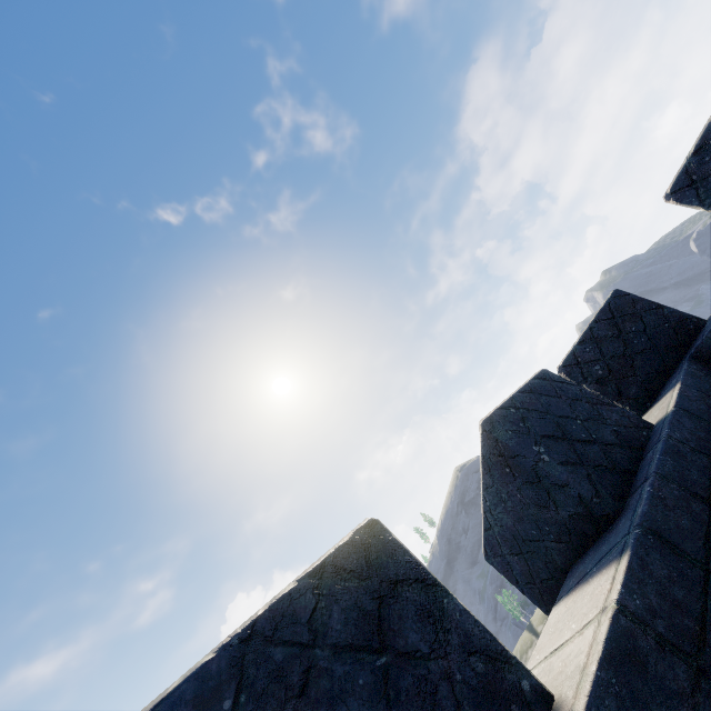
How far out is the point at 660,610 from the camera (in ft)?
4.66

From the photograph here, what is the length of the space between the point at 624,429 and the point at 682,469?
76 cm

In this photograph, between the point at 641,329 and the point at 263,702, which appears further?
the point at 641,329

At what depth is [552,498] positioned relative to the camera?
2443 mm

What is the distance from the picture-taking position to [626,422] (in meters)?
2.98

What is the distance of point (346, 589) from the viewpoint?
155cm

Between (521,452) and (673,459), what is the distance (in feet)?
2.86

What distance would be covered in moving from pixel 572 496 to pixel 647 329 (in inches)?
120

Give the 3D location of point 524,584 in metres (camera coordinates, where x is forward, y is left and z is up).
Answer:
(2.81, -1.34, -1.82)

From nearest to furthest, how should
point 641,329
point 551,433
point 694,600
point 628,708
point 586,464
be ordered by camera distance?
point 628,708
point 694,600
point 586,464
point 551,433
point 641,329

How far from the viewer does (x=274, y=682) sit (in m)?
1.26

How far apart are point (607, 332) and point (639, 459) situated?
229 centimetres

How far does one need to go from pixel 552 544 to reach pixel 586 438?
82 centimetres

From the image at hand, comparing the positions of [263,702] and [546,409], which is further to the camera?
[546,409]

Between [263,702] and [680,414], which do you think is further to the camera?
[680,414]

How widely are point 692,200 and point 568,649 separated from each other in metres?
4.26

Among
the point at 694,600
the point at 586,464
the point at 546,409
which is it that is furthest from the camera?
the point at 546,409

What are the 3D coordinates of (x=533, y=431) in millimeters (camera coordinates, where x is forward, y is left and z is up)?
(2676, -1342, -573)

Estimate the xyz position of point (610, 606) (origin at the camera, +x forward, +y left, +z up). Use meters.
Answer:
(1.44, -1.03, -1.01)

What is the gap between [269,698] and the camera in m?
1.22

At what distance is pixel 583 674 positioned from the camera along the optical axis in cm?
127

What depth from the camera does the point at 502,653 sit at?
4.75 feet

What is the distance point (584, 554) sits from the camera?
2361 millimetres
